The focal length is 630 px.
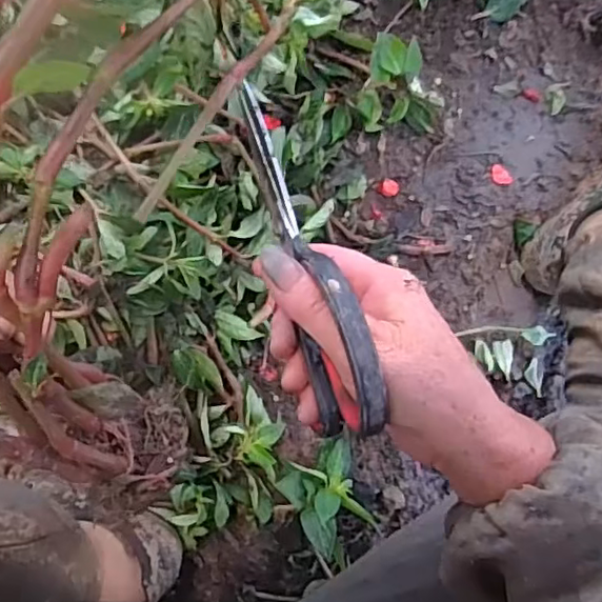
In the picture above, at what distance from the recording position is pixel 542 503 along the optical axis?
9.24 inches

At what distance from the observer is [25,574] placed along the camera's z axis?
431 millimetres

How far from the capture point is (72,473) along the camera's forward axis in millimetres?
374

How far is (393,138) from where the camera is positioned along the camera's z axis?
66.6 cm

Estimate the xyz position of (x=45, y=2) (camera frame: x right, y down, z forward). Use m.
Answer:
(-0.107, -0.123, 0.257)

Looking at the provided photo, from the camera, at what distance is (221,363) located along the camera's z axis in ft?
1.952

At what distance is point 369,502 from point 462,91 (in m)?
0.438

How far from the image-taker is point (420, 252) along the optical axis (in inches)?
25.82

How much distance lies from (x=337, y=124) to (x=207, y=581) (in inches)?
18.77

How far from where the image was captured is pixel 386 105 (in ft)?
2.132

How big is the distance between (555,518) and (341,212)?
447mm

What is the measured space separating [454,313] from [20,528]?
446mm

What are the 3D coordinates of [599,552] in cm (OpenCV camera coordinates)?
(11.0, 9.4, 24.0)

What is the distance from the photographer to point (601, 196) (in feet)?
2.037

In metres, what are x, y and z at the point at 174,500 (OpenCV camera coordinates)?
(-0.119, 0.185, 0.566)

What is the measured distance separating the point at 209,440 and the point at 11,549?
8.05 inches

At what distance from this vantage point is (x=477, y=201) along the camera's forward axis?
2.224 feet

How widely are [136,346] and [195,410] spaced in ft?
0.275
